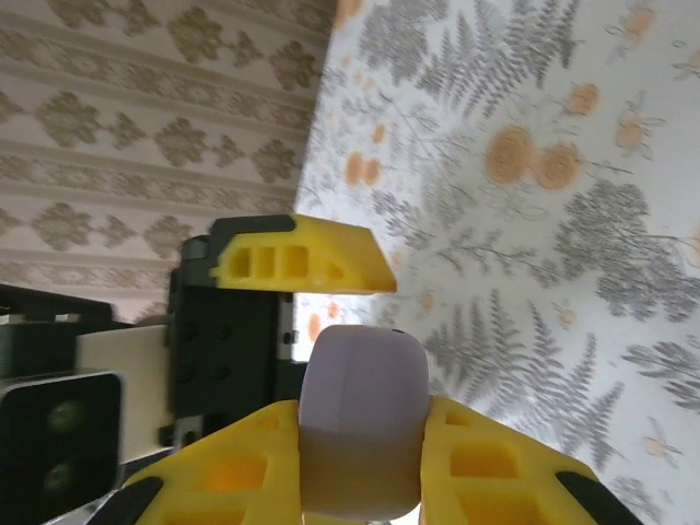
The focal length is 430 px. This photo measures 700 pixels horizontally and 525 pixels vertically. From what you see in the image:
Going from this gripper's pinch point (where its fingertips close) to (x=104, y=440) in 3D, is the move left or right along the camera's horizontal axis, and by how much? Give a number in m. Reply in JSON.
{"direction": "left", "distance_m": 0.082}

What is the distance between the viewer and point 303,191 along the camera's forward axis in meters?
0.600

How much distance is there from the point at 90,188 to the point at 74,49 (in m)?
0.170

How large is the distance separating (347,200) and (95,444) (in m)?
0.384

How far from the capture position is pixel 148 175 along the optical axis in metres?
0.597

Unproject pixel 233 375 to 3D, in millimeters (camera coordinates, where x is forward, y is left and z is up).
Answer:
(177, 50, -47)

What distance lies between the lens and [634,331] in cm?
21.4

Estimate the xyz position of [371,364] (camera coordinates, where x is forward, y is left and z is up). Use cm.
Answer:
(8.6, -0.4, -2.1)

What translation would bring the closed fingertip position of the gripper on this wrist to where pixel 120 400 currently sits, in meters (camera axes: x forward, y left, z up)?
(0.049, 0.080, -0.011)

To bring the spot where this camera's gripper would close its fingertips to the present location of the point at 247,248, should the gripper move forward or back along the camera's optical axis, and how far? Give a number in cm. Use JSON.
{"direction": "forward", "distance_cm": 5.7}

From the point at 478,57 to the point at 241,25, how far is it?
0.395m

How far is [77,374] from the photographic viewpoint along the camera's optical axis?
13.3 cm

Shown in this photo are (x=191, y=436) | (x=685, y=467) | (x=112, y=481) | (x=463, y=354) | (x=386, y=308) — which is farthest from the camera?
(x=386, y=308)

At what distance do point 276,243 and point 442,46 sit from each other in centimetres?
29.8

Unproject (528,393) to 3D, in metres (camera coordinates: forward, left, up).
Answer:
(0.265, -0.109, -0.082)

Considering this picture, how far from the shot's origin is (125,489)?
0.061 metres

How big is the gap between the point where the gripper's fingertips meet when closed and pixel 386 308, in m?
0.313

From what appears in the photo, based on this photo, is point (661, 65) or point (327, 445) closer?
point (327, 445)

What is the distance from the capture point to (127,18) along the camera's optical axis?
1.714 ft

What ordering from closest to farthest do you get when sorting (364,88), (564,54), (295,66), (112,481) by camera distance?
1. (112,481)
2. (564,54)
3. (364,88)
4. (295,66)

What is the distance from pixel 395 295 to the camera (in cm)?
39.5

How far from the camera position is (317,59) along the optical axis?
640 millimetres

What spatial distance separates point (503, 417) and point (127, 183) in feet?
1.829

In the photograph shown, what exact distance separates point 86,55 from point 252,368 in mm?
532

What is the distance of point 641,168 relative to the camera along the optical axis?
0.217 meters

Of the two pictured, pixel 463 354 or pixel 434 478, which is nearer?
pixel 434 478

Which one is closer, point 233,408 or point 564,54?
point 233,408
